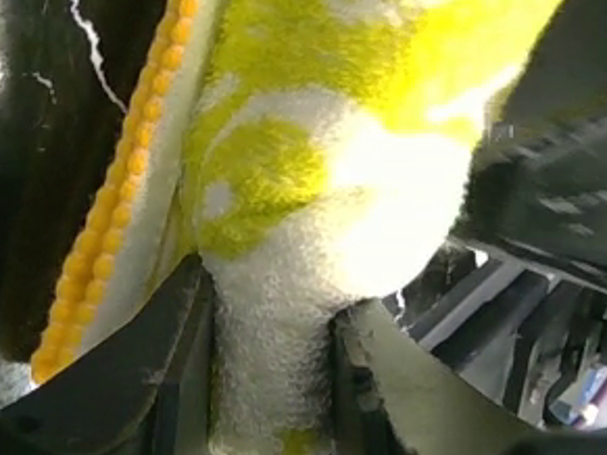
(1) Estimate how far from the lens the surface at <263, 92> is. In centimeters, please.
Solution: 11.9 centimeters
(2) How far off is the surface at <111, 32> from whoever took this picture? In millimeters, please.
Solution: 127 millimeters
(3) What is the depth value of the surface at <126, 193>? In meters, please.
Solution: 0.128 meters
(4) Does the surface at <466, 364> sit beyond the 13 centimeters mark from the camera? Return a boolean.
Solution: True
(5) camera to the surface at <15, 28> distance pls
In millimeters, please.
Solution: 114 millimeters
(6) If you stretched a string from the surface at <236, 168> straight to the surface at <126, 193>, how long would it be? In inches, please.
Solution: 0.8 inches
